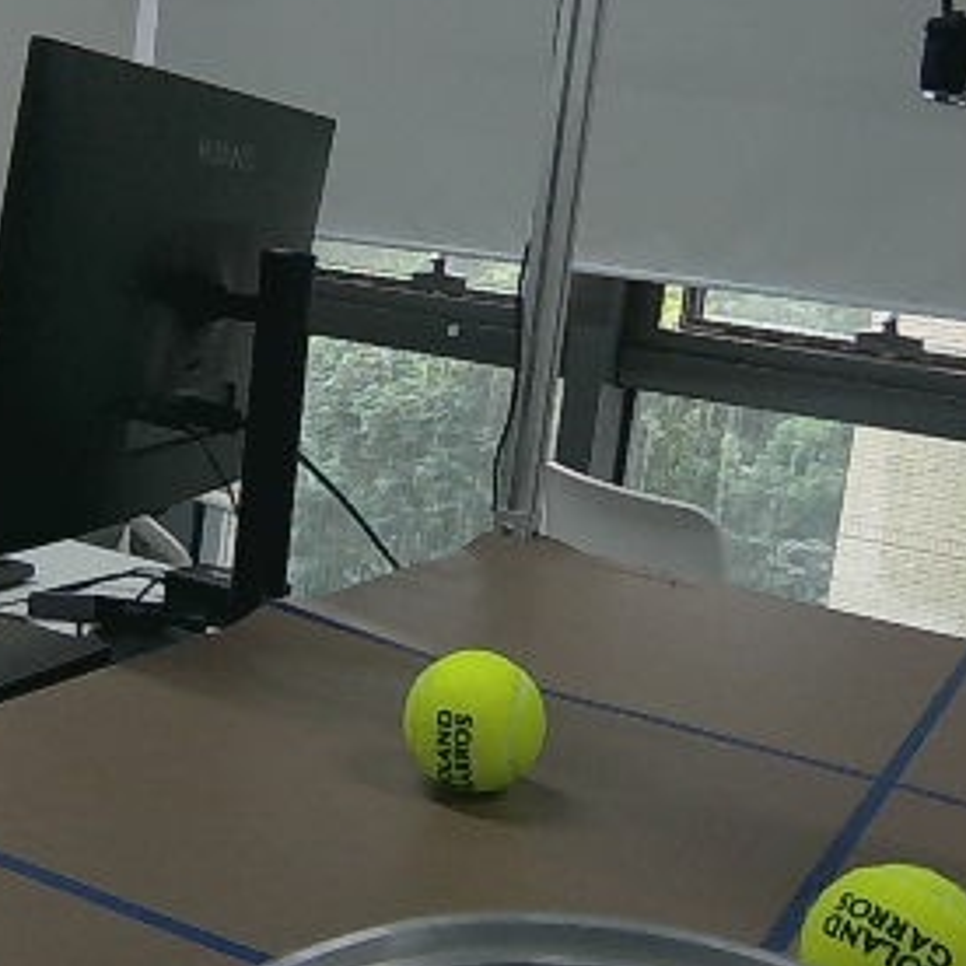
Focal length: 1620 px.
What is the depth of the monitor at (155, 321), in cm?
113.6
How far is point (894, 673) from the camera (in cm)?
110.9
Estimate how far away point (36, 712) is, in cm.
81.3
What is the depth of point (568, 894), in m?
0.684
